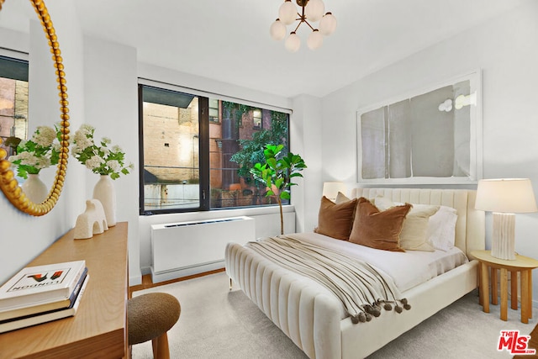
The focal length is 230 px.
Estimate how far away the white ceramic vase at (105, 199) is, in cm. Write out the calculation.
Edges: (105, 175), (108, 226)
Physical span ≈ 36.7 cm
Apparent span = √((108 - 105)² + (226 - 175)²) = 51 px
Distance from the camera = focal length · physical span / apparent span = 230 · 36.7 / 51 = 165.5 cm
